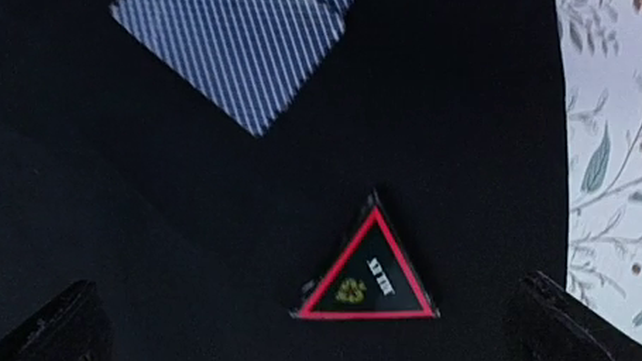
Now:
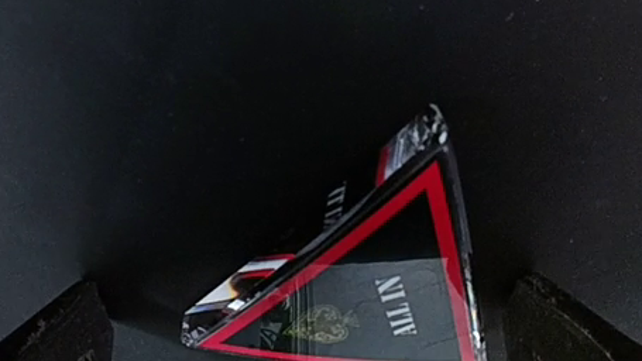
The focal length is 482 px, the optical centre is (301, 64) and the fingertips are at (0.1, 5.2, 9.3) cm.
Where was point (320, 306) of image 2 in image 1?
[348, 279]
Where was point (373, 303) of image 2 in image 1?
[367, 275]
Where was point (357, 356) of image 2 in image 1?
[371, 308]
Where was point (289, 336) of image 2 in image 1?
[335, 299]
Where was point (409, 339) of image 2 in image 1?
[392, 297]
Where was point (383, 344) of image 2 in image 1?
[381, 301]
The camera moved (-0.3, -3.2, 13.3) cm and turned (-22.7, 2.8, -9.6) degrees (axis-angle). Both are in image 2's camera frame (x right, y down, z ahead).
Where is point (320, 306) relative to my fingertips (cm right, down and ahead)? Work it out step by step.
In image 1: (348, 279)
Lens distortion: significant, but it mostly cancels in the depth
Without the rotation = (348, 279) rotated by (22.7, -2.8, 9.6) degrees = (303, 78)
Disparity in y = 78 - 306 = -228 px
Pixels from centre = 78 - 64 = 14 px
Depth = (focal length × move down - pixels from centre × move ahead) / disparity = (482 × (-3.2) - 14 × 13.3) / (-228) = (-1542.4 - 186.2) / (-228) = -1728.6 / (-228) = 7.6 cm
Right of the camera ≈ 0.3 cm
Down from the camera ≈ 4.2 cm
From the fingertips = (right, down, depth) - fingertips = (0.3, 4.2, 7.6) - (0.1, 5.2, 9.3) = (0.2, -1.0, -1.7) cm
Between the fingers? maybe
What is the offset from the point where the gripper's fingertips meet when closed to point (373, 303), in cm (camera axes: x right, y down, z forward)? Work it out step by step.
In image 1: (367, 275)
Lens distortion: significant, but it mostly cancels in the depth
Without the rotation = (367, 275) rotated by (22.7, -2.8, 9.6) degrees = (321, 78)
Disparity in y = 78 - 303 = -225 px
Pixels from centre = 78 - 64 = 14 px
Depth = (focal length × move down - pixels from centre × move ahead) / disparity = (482 × (-3.2) - 14 × 13.3) / (-225) = (-1542.4 - 186.2) / (-225) = -1728.6 / (-225) = 7.7 cm
Right of the camera ≈ 1.3 cm
Down from the camera ≈ 4.2 cm
From the fingertips = (right, down, depth) - fingertips = (1.3, 4.2, 7.7) - (0.1, 5.2, 9.3) = (1.2, -1.0, -1.6) cm
Between the fingers? maybe
